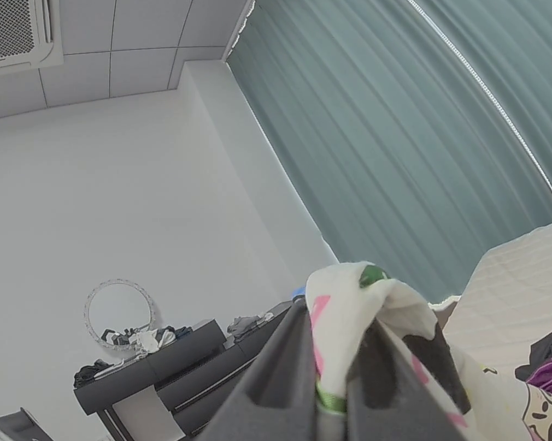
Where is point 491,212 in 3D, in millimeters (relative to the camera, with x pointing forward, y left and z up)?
(1252, -1136, -11)

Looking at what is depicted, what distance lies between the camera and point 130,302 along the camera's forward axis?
201.9cm

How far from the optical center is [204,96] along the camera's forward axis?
94.57 inches

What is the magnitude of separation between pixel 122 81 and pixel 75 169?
907mm

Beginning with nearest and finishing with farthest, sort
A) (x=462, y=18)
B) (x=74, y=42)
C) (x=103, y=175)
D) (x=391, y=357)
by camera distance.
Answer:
(x=391, y=357), (x=462, y=18), (x=74, y=42), (x=103, y=175)

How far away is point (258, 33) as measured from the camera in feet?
6.991

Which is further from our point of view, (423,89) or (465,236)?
(465,236)

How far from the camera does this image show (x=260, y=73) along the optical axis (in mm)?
2299

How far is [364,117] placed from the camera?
165.3 cm

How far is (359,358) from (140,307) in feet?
7.553

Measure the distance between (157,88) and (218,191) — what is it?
128.2cm

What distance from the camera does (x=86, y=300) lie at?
1893mm

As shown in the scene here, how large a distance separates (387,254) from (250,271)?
1.135m

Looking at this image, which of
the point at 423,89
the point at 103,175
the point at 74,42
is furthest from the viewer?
the point at 103,175

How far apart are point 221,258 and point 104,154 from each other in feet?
4.424

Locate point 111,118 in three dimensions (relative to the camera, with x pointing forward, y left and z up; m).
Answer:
(2.381, 1.578, 0.867)

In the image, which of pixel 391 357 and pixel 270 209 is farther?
pixel 270 209

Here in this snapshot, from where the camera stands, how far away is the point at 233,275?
7.845ft

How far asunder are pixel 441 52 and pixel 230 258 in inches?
84.47

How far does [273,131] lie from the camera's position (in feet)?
8.010

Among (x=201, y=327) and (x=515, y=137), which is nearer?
(x=515, y=137)

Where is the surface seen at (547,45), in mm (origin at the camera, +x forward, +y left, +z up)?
(707, -1172, 697)

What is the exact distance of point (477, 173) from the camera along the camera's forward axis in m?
1.230
